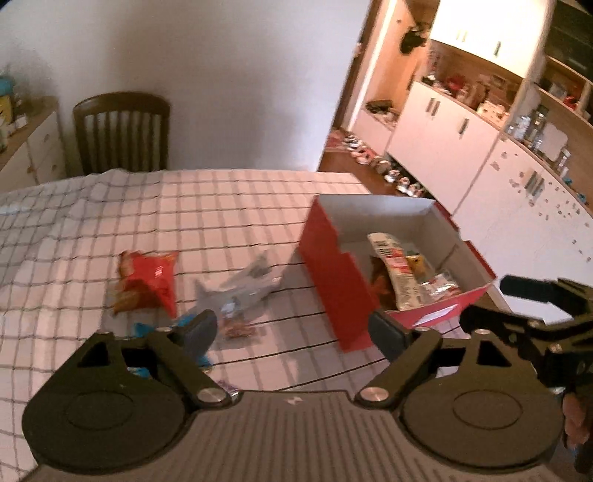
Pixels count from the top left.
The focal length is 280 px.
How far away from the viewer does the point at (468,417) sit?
1.7 inches
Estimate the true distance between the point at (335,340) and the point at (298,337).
2.1 inches
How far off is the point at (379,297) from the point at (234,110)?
40.3 inches
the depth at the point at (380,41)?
86.2 inches
